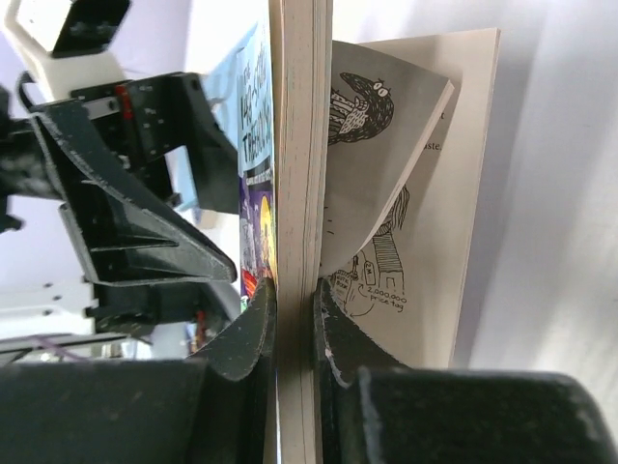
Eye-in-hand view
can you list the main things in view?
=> a book, black gripper fingers, another robot gripper
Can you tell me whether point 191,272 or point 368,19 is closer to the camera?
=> point 191,272
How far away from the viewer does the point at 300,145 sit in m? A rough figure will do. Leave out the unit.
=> 0.12
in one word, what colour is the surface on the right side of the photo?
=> white
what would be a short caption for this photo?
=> gripper holding a paperback book
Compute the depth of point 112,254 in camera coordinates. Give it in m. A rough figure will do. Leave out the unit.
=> 0.22
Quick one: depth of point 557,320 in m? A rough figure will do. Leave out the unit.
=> 0.17
